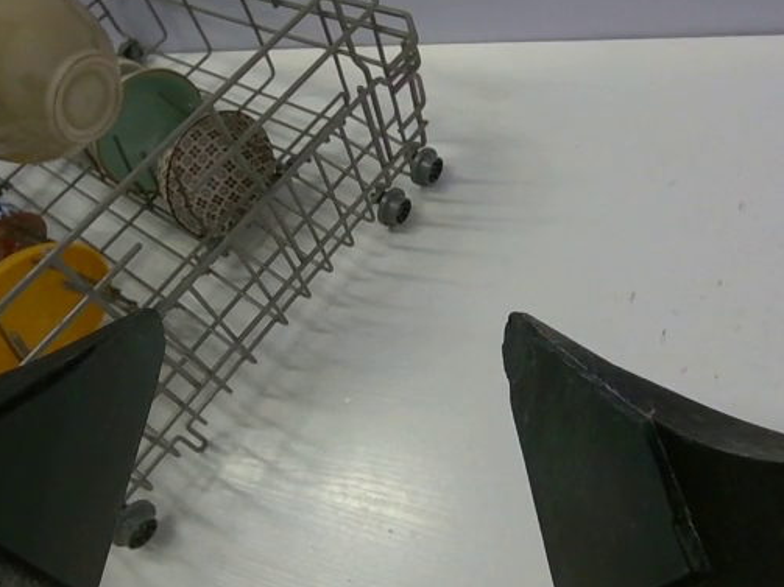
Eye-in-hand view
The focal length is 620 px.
Operator: How far across, left or right, is the bowl at <42, 55> from the jaws? Answer in cm. Roughly is fine.
Robot: Compared with the fingertips, the bowl at <42, 55> sits off to the side by 16 centimeters left.
Operator: Depth reading at the bowl at <42, 55>? Answer in cm. Roughly is fine.
Robot: The picture puts the bowl at <42, 55> at a depth of 32 centimeters.
